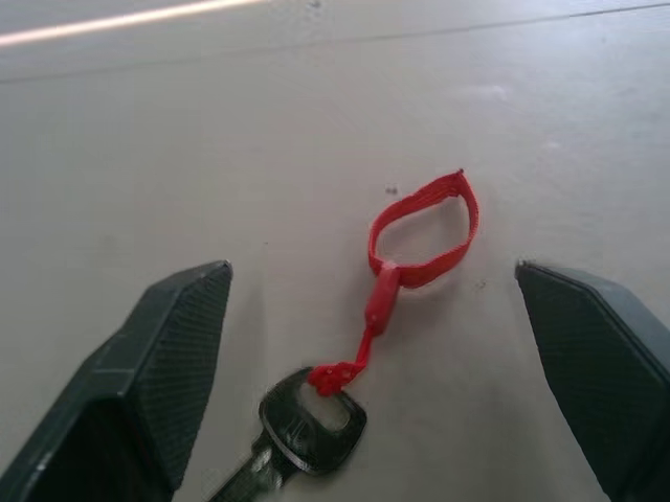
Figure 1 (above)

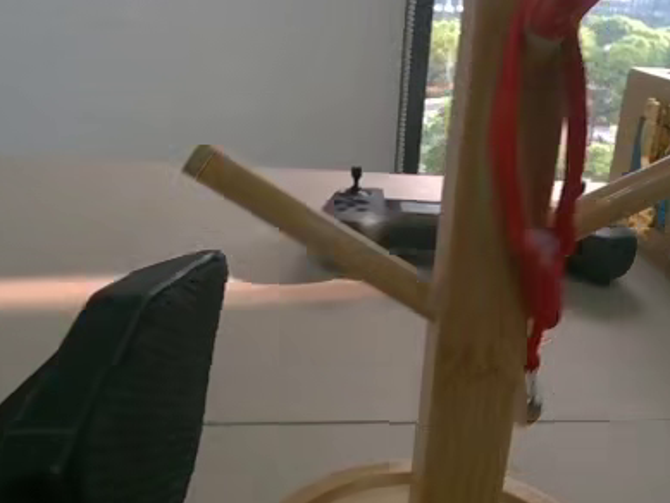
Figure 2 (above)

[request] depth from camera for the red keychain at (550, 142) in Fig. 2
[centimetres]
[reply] The depth is 13.8 cm.
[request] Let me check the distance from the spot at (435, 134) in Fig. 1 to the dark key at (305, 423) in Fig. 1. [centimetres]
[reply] Approximately 11.8 cm.
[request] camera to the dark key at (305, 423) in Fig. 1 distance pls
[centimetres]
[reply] 9.7 cm from the camera.
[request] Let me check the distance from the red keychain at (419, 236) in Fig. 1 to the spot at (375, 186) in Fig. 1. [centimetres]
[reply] Roughly 2.7 cm in a straight line.
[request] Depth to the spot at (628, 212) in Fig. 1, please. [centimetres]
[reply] Close to 12.7 cm.
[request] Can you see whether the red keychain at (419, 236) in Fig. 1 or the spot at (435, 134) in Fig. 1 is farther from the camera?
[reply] The spot at (435, 134) in Fig. 1, it's more distant.
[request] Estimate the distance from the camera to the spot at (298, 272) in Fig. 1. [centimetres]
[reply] Depth: 12.6 cm.
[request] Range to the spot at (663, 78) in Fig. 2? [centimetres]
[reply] It's roughly 47.1 cm from the lens.
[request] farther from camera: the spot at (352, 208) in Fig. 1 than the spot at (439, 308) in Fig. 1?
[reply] Yep
